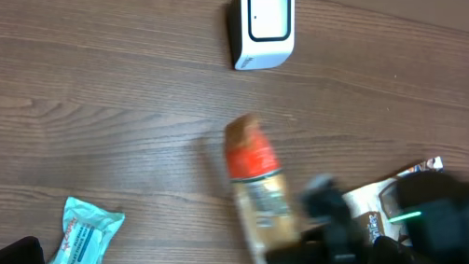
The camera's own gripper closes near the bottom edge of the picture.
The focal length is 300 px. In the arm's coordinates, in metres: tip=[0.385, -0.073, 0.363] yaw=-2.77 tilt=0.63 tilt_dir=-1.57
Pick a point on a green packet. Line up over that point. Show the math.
Green packet: pixel (91, 225)
Where the gripper would land: (131, 200)
Error right in the image ≈ -0.053 m
Error up in the image ≈ -0.033 m
Image right, in the arm's axes = (cos(yaw), sin(yaw)) = (cos(-2.77), sin(-2.77)) = (-0.932, -0.363)
Image up, in the arm's axes = (-sin(yaw), cos(yaw)) = (0.363, -0.932)
Move = error right · image right + error up · image up = -0.053 · (-0.932, -0.363) + (-0.033) · (0.363, -0.932) = (0.037, 0.050) m
Target = tip + move = (0.385, -0.073) + (0.037, 0.050) = (0.422, -0.023) m
Distance to move = √(0.037² + 0.050²) = 0.062 m
Lined up before moving (within 0.02 m)? 0.062 ≥ 0.02, so no
